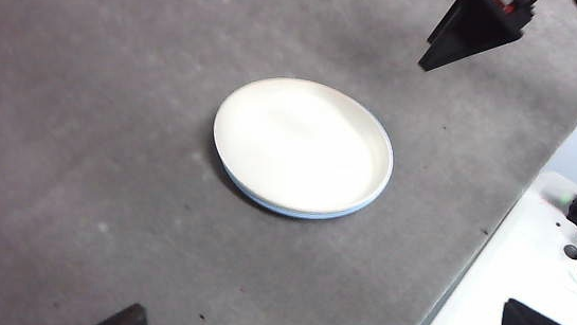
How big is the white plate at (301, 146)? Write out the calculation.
Real span ≈ 19.8 cm
Edges: (217, 148), (391, 148)
Apparent span = 391 − 217 = 174 px
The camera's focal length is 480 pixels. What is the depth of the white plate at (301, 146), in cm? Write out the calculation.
Depth = focal length × real span / apparent span = 480 × 19.8 / 174 = 54.6 cm
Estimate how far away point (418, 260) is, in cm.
51.0
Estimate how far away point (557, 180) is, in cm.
61.2
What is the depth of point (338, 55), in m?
0.69
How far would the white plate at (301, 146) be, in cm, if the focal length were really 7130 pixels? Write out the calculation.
Depth = focal length × real span / apparent span = 7130 × 19.8 / 174 = 811.3 cm
